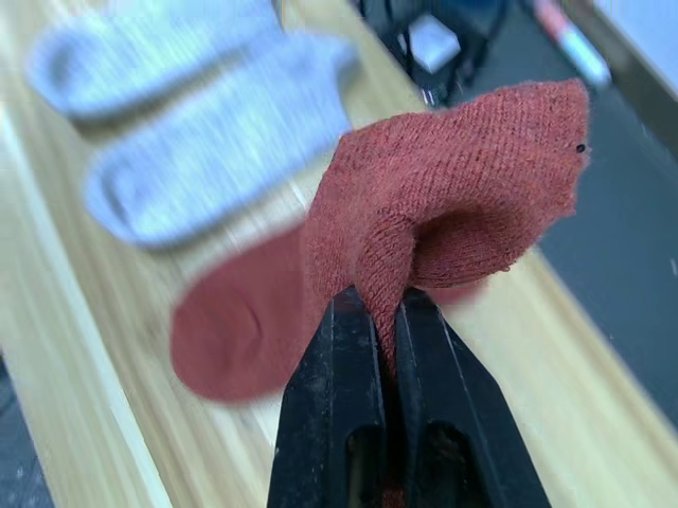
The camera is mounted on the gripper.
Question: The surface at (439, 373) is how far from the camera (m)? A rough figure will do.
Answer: 0.06 m

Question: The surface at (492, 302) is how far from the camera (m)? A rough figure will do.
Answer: 0.24 m

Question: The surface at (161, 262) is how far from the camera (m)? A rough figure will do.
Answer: 0.25 m

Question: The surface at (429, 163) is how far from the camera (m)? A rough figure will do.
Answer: 0.08 m

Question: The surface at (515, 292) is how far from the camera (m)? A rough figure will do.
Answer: 0.24 m

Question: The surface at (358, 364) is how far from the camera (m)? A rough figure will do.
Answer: 0.07 m

